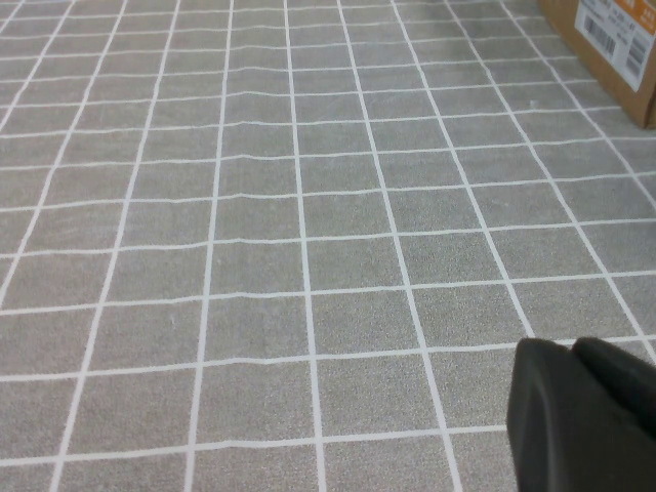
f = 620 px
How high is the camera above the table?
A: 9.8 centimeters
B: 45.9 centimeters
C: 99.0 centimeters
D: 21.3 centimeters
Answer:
D
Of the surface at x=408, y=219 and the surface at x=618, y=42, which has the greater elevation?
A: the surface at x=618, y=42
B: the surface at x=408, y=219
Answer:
A
